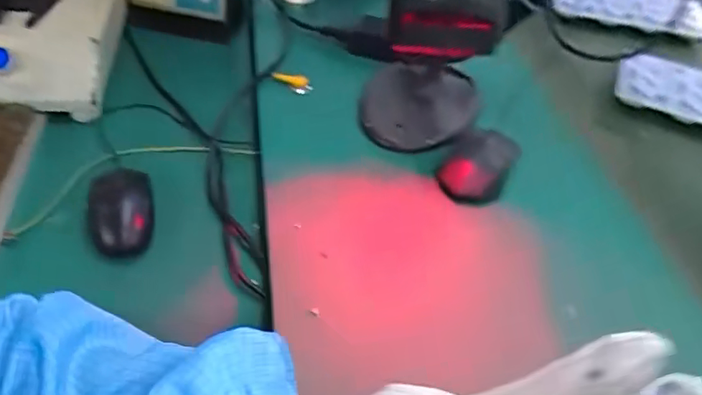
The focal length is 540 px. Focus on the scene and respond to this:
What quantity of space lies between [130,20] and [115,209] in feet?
1.330

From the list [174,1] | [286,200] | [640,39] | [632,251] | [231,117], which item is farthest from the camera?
[640,39]

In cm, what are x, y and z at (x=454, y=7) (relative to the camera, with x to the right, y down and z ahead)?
(6.7, -12.7, 38.4)

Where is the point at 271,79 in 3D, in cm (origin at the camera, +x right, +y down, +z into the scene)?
(-9.6, -13.8, 63.5)

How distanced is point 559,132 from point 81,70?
0.512 meters

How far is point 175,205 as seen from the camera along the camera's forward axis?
21.24 inches

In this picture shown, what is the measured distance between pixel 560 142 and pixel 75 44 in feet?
1.732

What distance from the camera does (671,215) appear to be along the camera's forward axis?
21.08 inches

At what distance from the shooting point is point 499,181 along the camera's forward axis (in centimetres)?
52.5

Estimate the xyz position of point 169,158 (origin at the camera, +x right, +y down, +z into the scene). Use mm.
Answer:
(-201, -43, 577)

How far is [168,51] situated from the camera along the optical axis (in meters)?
0.722

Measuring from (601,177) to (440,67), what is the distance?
0.704ft

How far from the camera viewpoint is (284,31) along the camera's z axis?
0.746 meters

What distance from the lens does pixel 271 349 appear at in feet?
0.802

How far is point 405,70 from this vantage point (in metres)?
0.663

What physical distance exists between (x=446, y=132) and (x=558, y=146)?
0.110 m

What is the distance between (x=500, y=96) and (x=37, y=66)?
0.512m

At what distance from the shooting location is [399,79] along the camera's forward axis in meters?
0.655

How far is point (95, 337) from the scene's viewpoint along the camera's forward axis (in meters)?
0.277

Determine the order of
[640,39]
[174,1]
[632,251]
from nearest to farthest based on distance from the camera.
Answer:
[632,251]
[174,1]
[640,39]

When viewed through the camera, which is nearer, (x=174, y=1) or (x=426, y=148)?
(x=426, y=148)

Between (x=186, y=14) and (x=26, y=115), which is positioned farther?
(x=186, y=14)
